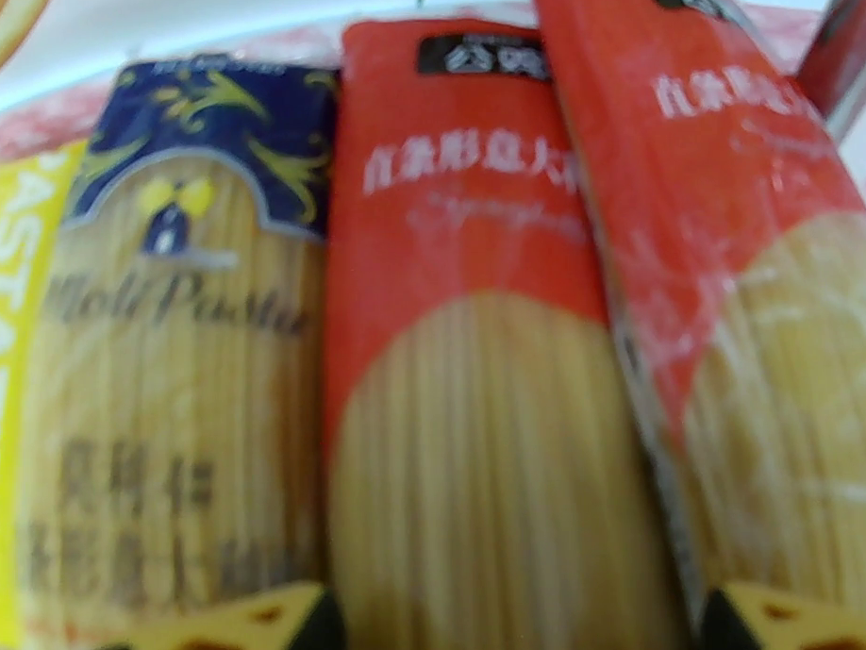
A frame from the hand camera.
The distance from the camera to the pasta package at (802, 431) is 10 centimetres.
Relative to the gripper, the pasta package at (802, 431) is on the right.
